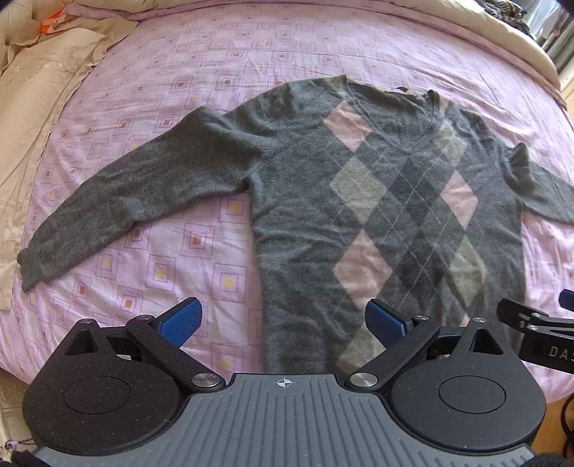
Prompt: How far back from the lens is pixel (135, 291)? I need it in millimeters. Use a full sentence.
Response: Pixel (135, 291) lies at roughly 261 mm from the camera.

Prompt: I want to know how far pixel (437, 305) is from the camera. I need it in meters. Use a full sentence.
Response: The camera sees pixel (437, 305) at a depth of 0.259 m.

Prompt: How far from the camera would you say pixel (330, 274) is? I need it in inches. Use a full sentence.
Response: Looking through the camera, pixel (330, 274) is about 10.5 in away.

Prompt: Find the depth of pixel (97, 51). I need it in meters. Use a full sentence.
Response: The distance between the lens and pixel (97, 51) is 0.398 m.

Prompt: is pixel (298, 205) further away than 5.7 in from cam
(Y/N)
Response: Y

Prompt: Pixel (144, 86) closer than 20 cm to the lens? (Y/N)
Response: N

